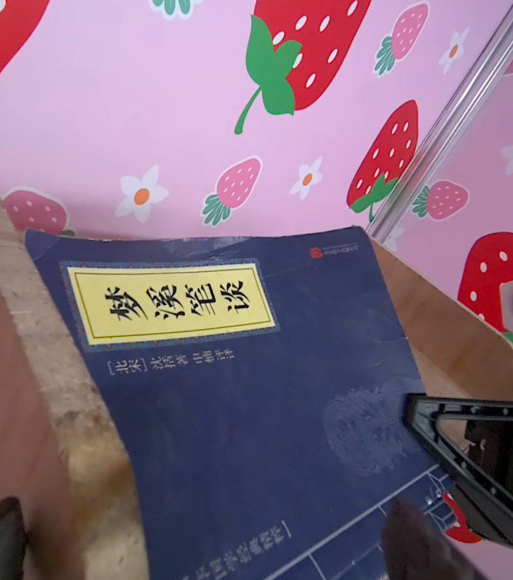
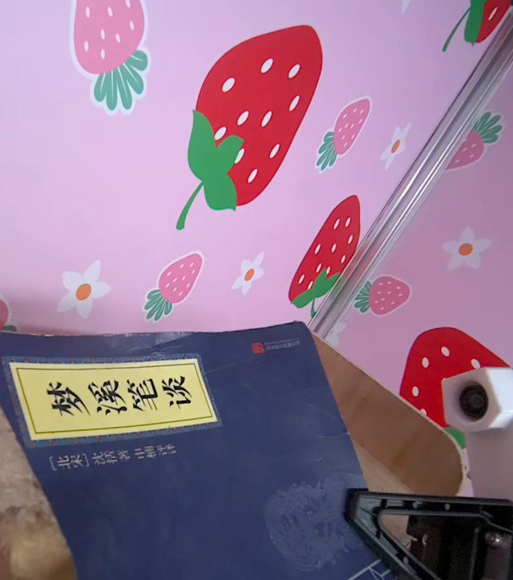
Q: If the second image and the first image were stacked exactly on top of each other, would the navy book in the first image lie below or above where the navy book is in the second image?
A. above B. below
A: A
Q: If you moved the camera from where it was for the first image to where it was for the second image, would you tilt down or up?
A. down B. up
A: B
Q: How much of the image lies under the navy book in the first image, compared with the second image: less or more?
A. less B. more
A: B
